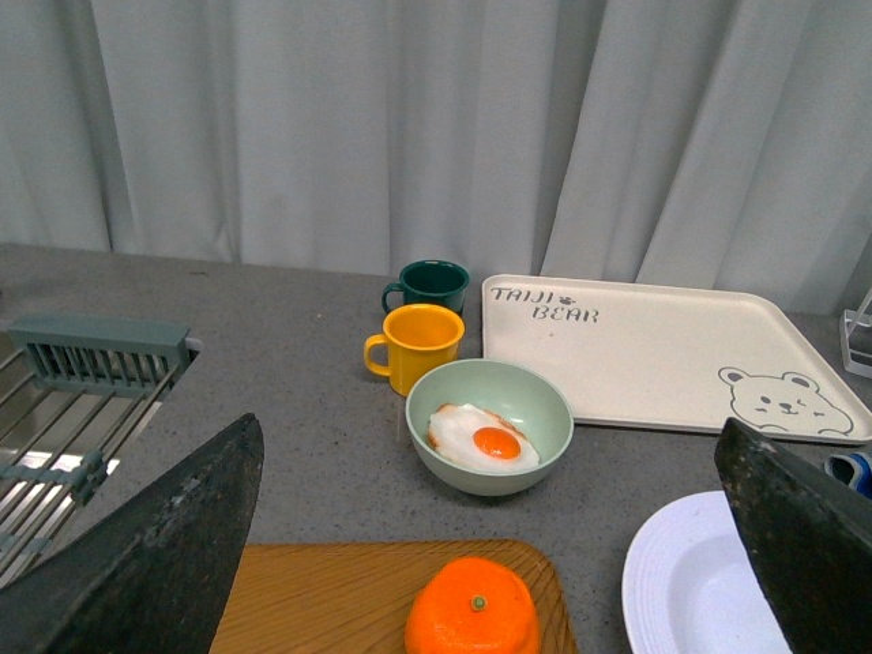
Which is nearer to the fingers' tips: the orange at column 477, row 606 or the plate at column 691, row 596?
I'd say the orange.
